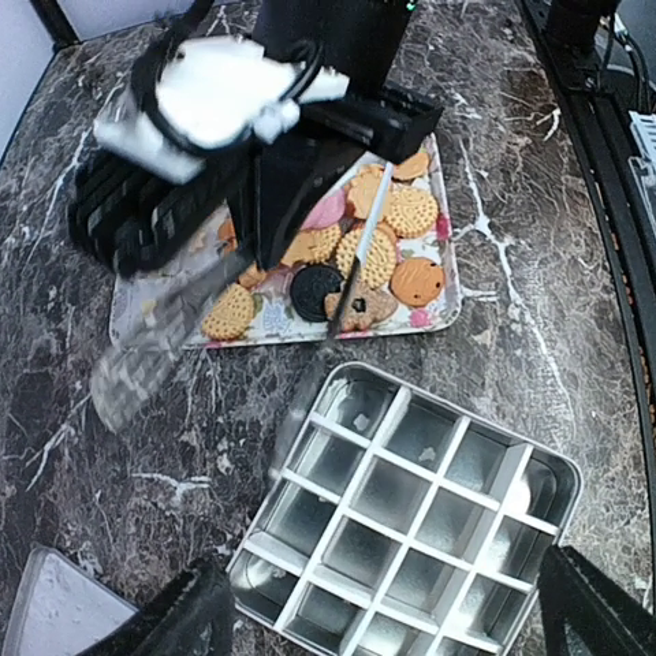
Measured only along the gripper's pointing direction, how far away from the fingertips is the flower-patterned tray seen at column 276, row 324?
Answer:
~28 centimetres
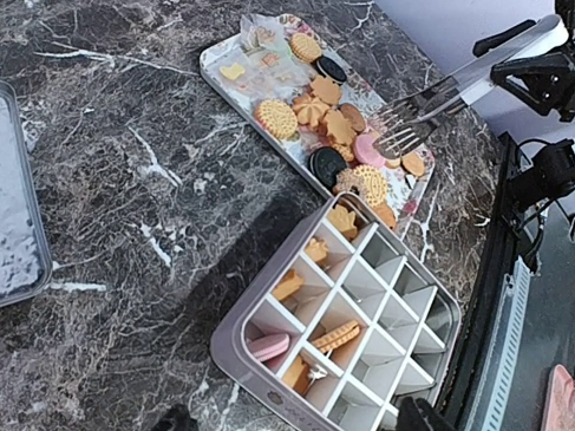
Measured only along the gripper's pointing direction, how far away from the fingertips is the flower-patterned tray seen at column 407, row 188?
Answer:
~41 centimetres
